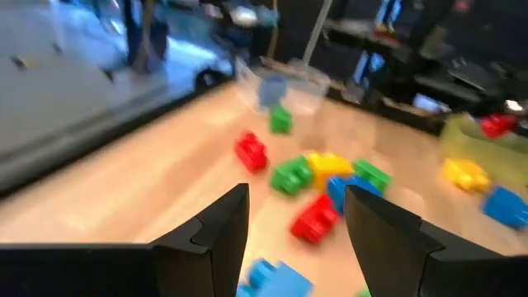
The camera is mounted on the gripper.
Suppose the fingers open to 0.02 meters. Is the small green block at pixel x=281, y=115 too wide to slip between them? yes
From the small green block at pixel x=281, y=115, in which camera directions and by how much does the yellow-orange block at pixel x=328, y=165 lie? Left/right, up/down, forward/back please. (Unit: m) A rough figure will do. right: 0.07, down: 0.09, back: 0.11
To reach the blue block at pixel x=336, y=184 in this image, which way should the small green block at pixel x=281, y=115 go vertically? down
